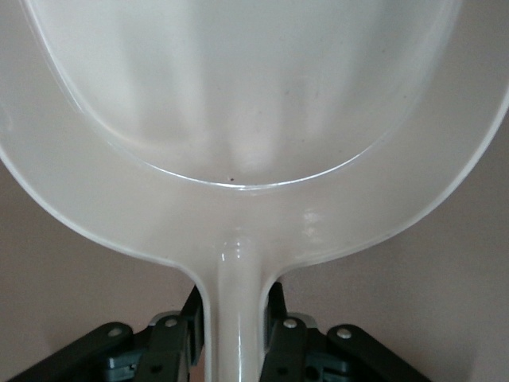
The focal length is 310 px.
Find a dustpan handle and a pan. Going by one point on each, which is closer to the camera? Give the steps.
Dustpan handle: at (236, 287), depth ~ 13.5 cm
Pan: at (254, 118), depth ~ 16.6 cm
Comparison: 13.5 < 16.6
Closer to the camera: dustpan handle
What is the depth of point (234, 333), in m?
0.128
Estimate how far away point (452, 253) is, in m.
0.197
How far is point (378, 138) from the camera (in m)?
0.163
